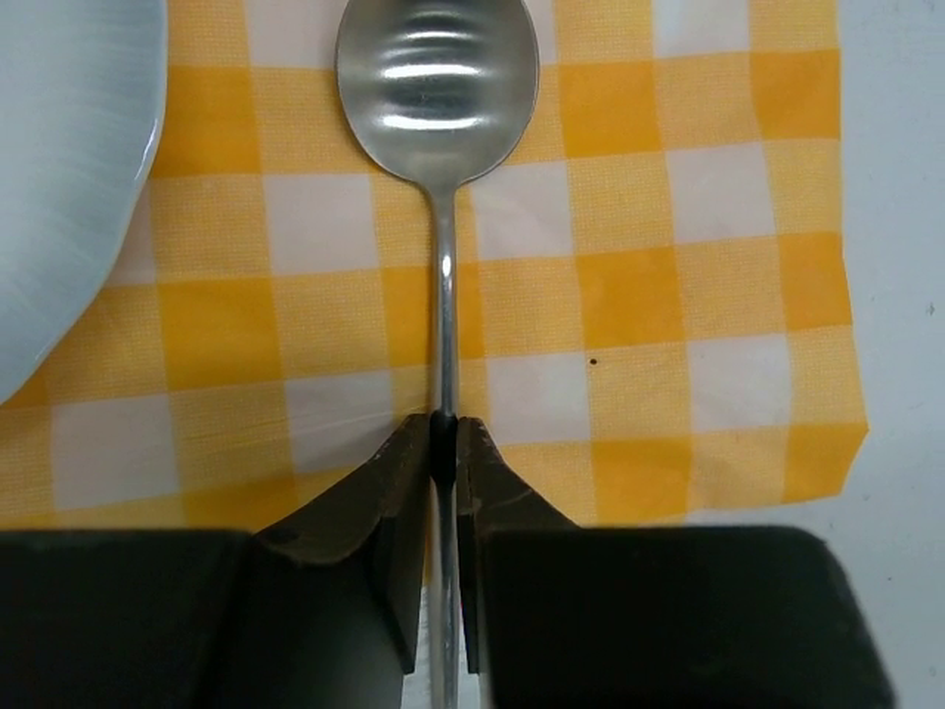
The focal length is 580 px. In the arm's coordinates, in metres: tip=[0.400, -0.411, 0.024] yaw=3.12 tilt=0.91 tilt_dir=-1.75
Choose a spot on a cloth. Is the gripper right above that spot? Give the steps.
Cloth: at (657, 338)
Where the gripper would land: (453, 425)
Offset right in the picture ≈ 0.053 m
Offset up in the picture ≈ 0.022 m
Picture right, in the arm's axes = (cos(yaw), sin(yaw)) = (cos(3.12), sin(3.12)) = (-1.000, 0.022)
Picture up, in the arm's axes = (-sin(yaw), cos(yaw)) = (-0.022, -1.000)
Move = offset right * picture right + offset up * picture up = 0.053 * (-1.000, 0.022) + 0.022 * (-0.022, -1.000) = (-0.053, -0.021) m
Target = tip + move = (0.400, -0.411) + (-0.053, -0.021) = (0.347, -0.432) m
Length of the move = sqrt((-0.053)^2 + (-0.021)^2) = 0.057 m
Lined up (within 0.02 m)? 0.057 >= 0.02, so no
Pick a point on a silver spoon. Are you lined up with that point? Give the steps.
Silver spoon: at (437, 74)
Where the gripper would land: (453, 425)
Offset right in the picture ≈ -0.006 m
Offset up in the picture ≈ 0.085 m
Picture right, in the arm's axes = (cos(yaw), sin(yaw)) = (cos(3.12), sin(3.12)) = (-1.000, 0.022)
Picture up, in the arm's axes = (-sin(yaw), cos(yaw)) = (-0.022, -1.000)
Move = offset right * picture right + offset up * picture up = -0.006 * (-1.000, 0.022) + 0.085 * (-0.022, -1.000) = (0.004, -0.085) m
Target = tip + move = (0.400, -0.411) + (0.004, -0.085) = (0.404, -0.496) m
Length of the move = sqrt(0.004^2 + (-0.085)^2) = 0.085 m
Lined up (within 0.02 m)? 0.085 >= 0.02, so no
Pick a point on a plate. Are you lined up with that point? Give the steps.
Plate: at (83, 62)
Where the gripper would land: (453, 425)
Offset right in the picture ≈ -0.074 m
Offset up in the picture ≈ 0.071 m
Picture right, in the arm's axes = (cos(yaw), sin(yaw)) = (cos(3.12), sin(3.12)) = (-1.000, 0.022)
Picture up, in the arm's axes = (-sin(yaw), cos(yaw)) = (-0.022, -1.000)
Move = offset right * picture right + offset up * picture up = -0.074 * (-1.000, 0.022) + 0.071 * (-0.022, -1.000) = (0.072, -0.073) m
Target = tip + move = (0.400, -0.411) + (0.072, -0.073) = (0.472, -0.484) m
Length of the move = sqrt(0.072^2 + (-0.073)^2) = 0.103 m
Lined up (within 0.02 m)? 0.103 >= 0.02, so no
